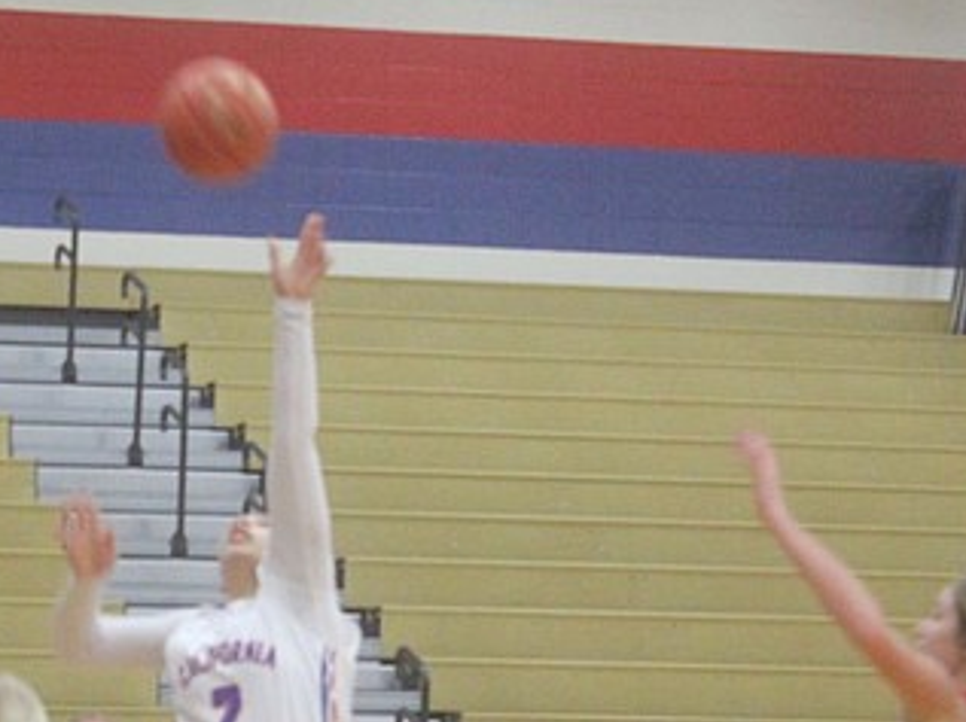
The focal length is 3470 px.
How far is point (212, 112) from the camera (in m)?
8.164
